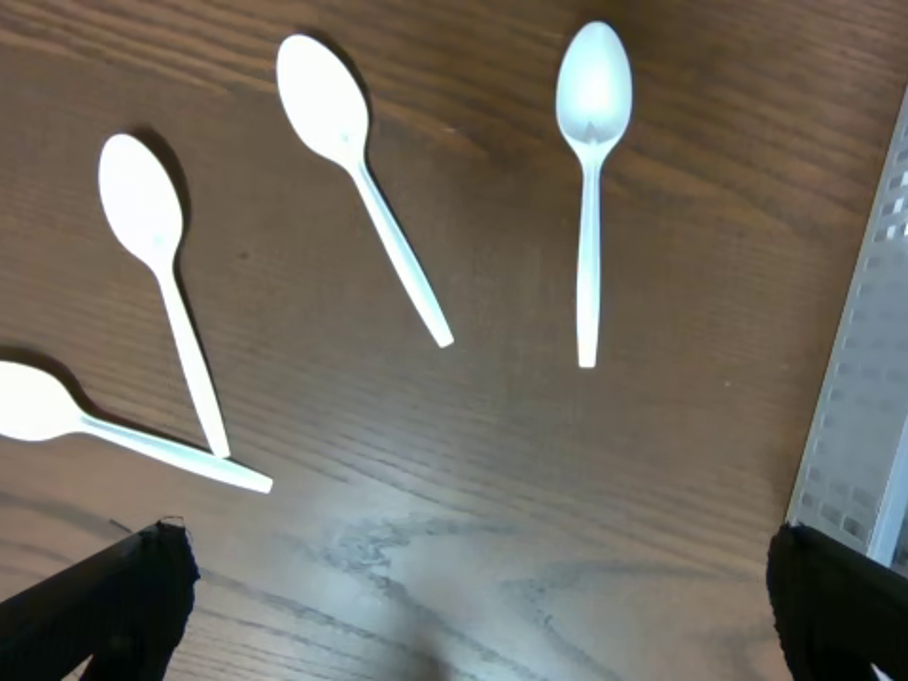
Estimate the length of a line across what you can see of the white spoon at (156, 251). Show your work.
Real size ~ 17.0 cm
Edges: (117, 134), (224, 456)
Apparent size = sqrt((224 - 117)**2 + (456 - 134)**2) = 339 px
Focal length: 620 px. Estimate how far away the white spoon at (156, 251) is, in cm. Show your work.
Depth = focal length * real size / apparent size = 620 * 17.0 / 339 = 31.1 cm
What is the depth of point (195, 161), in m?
0.314
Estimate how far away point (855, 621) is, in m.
0.073
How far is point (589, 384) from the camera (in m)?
0.317
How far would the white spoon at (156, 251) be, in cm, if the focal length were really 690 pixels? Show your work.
Depth = focal length * real size / apparent size = 690 * 17.0 / 339 = 34.6 cm
